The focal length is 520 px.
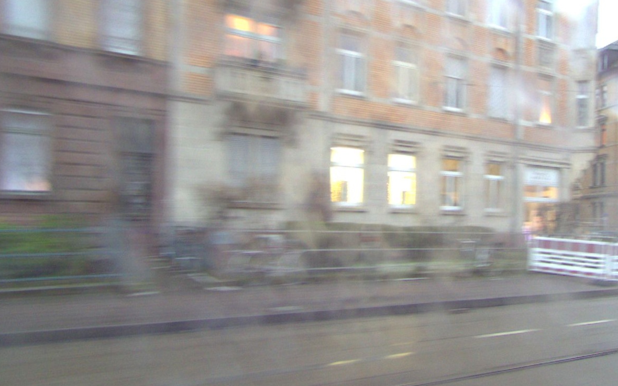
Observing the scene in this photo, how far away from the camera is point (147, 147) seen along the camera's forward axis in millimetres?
18299

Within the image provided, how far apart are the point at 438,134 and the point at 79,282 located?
15.1 m

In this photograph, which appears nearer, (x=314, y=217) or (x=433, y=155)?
(x=314, y=217)

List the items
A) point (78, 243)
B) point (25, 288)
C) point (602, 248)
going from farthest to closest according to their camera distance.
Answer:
point (602, 248) → point (78, 243) → point (25, 288)

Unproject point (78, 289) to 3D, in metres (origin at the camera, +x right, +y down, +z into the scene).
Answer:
(-4.11, 1.68, 9.65)

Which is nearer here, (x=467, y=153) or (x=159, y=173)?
(x=159, y=173)

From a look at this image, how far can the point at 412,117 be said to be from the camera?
2024cm

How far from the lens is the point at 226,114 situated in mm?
17023

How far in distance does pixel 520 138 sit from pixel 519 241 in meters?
9.61

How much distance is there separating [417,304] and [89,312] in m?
5.57

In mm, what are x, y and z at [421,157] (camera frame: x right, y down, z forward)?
(4530, -1384, 20474)

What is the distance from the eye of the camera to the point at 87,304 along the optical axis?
28.5 ft

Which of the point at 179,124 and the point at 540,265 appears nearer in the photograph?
the point at 540,265

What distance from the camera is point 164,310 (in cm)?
824

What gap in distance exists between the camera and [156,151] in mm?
16262

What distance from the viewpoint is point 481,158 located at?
21.8m

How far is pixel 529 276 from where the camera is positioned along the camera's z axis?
1414 cm

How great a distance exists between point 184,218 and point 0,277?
6457 mm

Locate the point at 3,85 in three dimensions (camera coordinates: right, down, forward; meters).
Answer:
(-8.02, -2.71, 14.70)

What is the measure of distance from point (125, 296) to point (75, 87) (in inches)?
322

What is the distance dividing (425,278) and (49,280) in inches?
320

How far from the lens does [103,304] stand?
8.80 metres

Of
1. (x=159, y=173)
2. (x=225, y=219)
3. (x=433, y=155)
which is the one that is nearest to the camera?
(x=225, y=219)
